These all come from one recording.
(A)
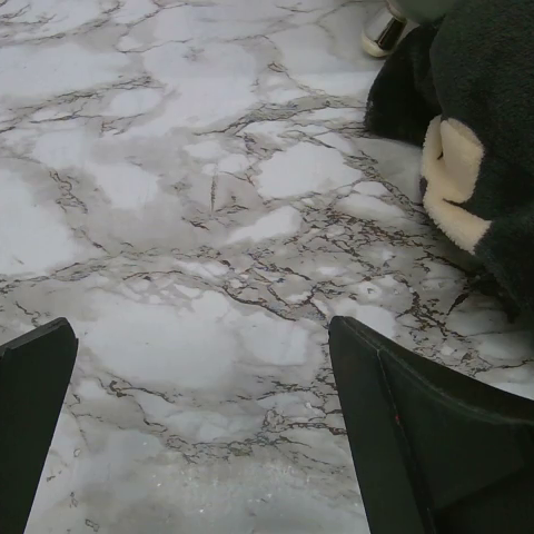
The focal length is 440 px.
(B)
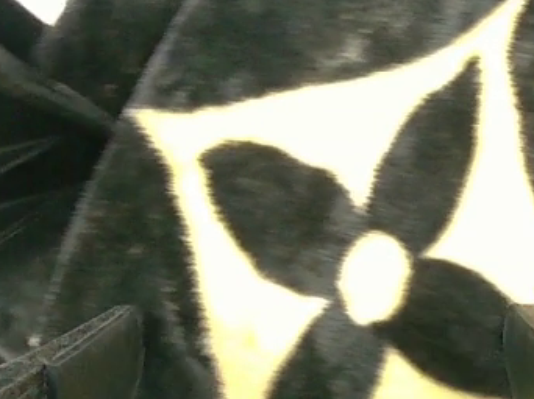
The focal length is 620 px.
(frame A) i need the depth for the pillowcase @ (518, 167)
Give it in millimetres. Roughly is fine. 169
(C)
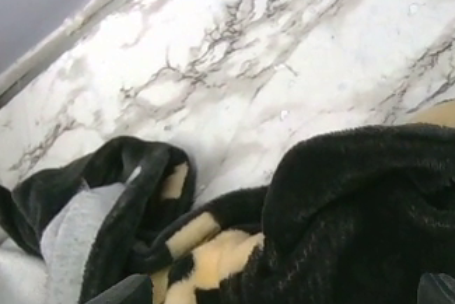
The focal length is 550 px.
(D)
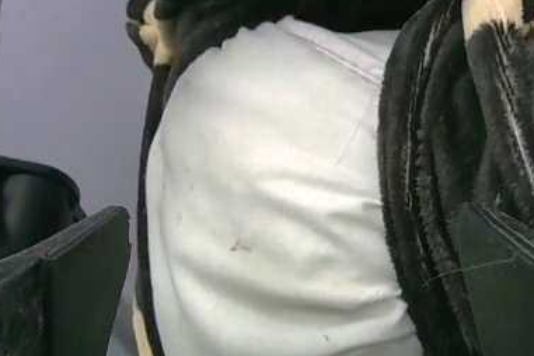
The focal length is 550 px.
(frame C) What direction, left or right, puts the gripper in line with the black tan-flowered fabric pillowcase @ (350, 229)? right
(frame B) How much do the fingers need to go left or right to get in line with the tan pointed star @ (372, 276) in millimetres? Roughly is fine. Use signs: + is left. -13
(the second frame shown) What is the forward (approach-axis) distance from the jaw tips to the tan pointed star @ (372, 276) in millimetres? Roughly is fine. 14
